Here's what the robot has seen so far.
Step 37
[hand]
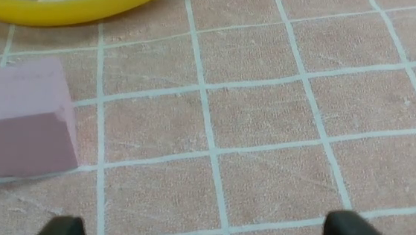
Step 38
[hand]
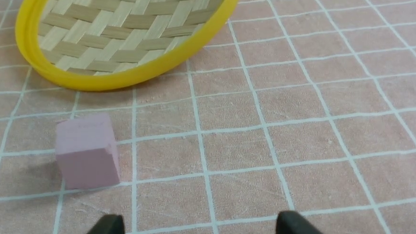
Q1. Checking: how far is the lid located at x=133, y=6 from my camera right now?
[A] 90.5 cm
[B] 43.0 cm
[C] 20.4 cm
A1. [B] 43.0 cm

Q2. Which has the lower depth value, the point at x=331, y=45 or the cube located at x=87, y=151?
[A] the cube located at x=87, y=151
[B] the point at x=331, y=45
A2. [A] the cube located at x=87, y=151

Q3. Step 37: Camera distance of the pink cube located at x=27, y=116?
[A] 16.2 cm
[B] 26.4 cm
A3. [B] 26.4 cm

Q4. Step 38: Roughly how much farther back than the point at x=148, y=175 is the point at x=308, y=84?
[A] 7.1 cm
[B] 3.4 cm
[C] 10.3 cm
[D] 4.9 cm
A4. [A] 7.1 cm

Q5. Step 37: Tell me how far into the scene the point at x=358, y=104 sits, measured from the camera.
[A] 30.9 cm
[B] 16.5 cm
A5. [A] 30.9 cm

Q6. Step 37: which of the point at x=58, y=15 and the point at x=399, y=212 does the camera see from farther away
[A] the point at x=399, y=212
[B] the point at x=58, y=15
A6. [B] the point at x=58, y=15

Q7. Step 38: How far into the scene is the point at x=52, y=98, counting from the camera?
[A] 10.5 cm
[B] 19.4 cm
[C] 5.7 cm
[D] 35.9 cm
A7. [D] 35.9 cm

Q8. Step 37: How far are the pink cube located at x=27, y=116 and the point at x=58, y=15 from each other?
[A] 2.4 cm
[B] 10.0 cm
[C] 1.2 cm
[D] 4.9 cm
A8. [B] 10.0 cm

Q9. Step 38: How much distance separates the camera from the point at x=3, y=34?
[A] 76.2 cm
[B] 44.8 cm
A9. [B] 44.8 cm

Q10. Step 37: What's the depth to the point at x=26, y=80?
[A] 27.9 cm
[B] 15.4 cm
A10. [A] 27.9 cm

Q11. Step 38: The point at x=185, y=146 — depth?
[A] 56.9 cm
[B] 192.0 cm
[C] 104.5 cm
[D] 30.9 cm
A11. [D] 30.9 cm

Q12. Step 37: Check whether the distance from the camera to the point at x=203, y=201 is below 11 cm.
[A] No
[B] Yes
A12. [A] No

